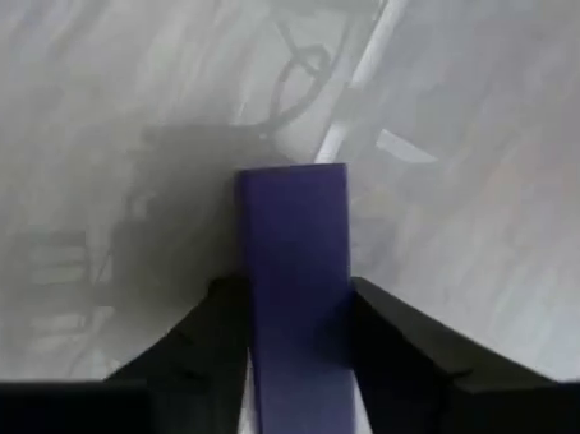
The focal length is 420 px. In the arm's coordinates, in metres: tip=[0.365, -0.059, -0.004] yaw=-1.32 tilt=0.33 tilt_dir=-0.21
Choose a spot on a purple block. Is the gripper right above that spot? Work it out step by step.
Purple block: pixel (294, 255)
Going straight down, the gripper lands at: (288, 301)
Gap right in the image ≈ -0.003 m
Gap up in the image ≈ 0.014 m
Image right, in the arm's axes = (cos(yaw), sin(yaw)) = (cos(-1.32), sin(-1.32)) = (0.248, -0.969)
Image up, in the arm's axes = (-sin(yaw), cos(yaw)) = (0.969, 0.248)
Move = gap right × image right + gap up × image up = -0.003 × (0.248, -0.969) + 0.014 × (0.969, 0.248) = (0.013, 0.006) m
Goal = tip + move = (0.365, -0.059) + (0.013, 0.006) = (0.378, -0.053) m
Length of the move = √(0.013² + 0.006²) = 0.014 m
Lined up (within 0.02 m)? 0.014 < 0.02, so yes
